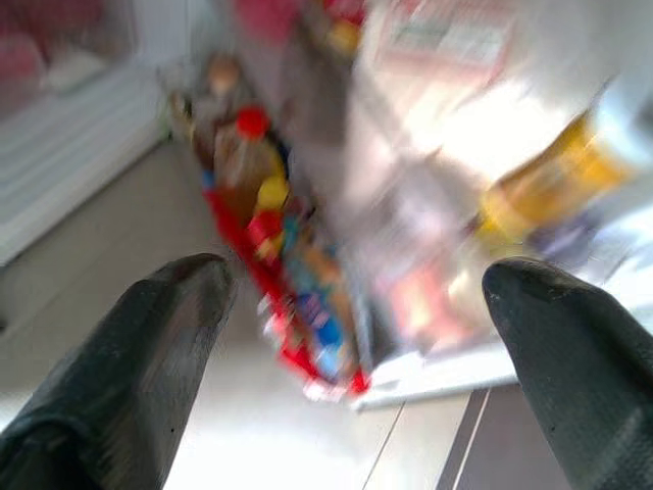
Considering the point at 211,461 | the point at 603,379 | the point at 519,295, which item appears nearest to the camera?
the point at 603,379

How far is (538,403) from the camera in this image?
8.1 centimetres

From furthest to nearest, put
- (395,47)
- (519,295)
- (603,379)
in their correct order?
1. (395,47)
2. (519,295)
3. (603,379)

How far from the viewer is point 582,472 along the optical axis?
69 millimetres

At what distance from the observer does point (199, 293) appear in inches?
3.15

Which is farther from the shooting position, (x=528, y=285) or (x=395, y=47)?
(x=395, y=47)

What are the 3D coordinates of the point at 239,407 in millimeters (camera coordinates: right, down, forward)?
(-143, 272, 672)

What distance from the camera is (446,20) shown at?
26.0cm

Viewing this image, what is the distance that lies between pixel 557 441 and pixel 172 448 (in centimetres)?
6.9

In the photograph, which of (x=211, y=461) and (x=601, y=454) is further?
(x=211, y=461)

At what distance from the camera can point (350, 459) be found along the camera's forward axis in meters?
0.690

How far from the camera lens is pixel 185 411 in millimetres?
79

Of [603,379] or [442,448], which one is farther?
[442,448]

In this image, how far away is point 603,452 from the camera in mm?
65

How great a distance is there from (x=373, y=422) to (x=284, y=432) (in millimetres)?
160

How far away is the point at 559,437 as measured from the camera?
0.243ft

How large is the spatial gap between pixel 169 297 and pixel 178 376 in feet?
0.047

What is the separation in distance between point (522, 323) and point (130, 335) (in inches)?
2.89

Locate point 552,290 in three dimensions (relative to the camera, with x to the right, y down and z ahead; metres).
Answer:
(0.042, 0.009, 0.076)

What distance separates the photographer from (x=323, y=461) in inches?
26.74

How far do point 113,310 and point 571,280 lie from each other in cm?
8.3

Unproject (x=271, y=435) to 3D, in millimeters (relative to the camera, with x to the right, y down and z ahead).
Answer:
(-90, 317, 670)

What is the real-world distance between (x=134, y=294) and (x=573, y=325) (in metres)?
0.075
